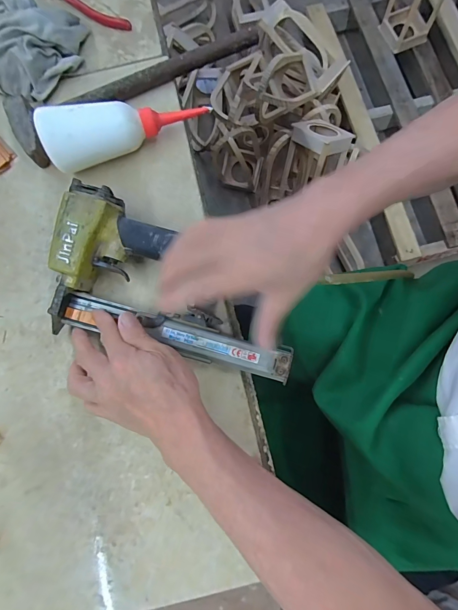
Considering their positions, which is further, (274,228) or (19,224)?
(19,224)

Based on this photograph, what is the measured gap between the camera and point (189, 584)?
29.7cm

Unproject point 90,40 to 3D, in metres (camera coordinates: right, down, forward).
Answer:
(-0.178, -0.346, 0.444)

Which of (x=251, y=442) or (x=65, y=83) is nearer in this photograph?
(x=251, y=442)

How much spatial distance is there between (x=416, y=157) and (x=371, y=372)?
0.830 feet

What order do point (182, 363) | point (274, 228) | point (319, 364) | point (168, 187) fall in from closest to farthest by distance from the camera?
point (274, 228) → point (182, 363) → point (168, 187) → point (319, 364)

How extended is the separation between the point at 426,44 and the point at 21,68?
1283 millimetres

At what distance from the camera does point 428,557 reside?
1.151ft

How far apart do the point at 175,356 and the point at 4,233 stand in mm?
264

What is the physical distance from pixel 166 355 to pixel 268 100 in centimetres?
78.0

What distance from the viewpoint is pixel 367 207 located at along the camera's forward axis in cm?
23.1

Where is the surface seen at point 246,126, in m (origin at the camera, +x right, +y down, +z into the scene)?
(0.055, -0.506, 0.922)

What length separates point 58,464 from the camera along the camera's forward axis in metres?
0.335

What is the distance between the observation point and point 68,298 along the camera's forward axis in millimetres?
347

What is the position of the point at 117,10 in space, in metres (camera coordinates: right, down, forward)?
(-0.146, -0.392, 0.450)

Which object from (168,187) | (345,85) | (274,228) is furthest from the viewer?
(345,85)

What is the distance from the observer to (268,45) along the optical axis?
3.549 ft

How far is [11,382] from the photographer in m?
0.356

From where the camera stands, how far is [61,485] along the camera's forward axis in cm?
33.1

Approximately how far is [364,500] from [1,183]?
1.962 ft

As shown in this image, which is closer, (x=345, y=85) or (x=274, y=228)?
(x=274, y=228)

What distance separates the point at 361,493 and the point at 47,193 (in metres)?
0.542

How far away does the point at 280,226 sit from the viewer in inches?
9.27
